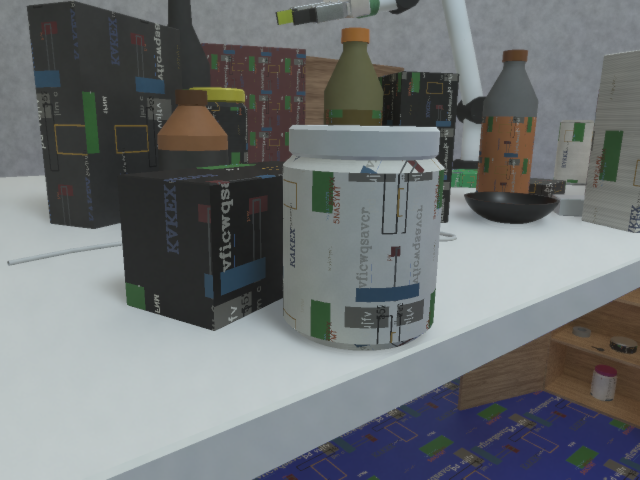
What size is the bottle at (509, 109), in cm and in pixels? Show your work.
True size ≈ 17.5 cm
Endpoints: (502, 191), (515, 50)
Size in pixels = sqrt((515 - 502)^2 + (191 - 50)^2) = 142 px
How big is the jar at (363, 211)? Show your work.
True size ≈ 10.5 cm
Endpoints: (363, 126), (363, 350)
Size in pixels = 350 - 126 = 224 px
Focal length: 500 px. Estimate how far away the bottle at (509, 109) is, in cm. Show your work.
Depth = focal length * true size / size in pixels = 500 * 17.5 / 142 = 61.6 cm
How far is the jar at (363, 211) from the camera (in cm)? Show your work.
Depth = focal length * true size / size in pixels = 500 * 10.5 / 224 = 23.4 cm
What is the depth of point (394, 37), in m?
3.376
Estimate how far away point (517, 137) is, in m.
0.624
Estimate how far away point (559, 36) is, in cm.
332.8
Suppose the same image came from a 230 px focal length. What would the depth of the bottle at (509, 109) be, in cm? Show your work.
Depth = focal length * true size / size in pixels = 230 * 17.5 / 142 = 28.3 cm
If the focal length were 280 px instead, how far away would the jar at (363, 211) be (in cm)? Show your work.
Depth = focal length * true size / size in pixels = 280 * 10.5 / 224 = 13.1 cm
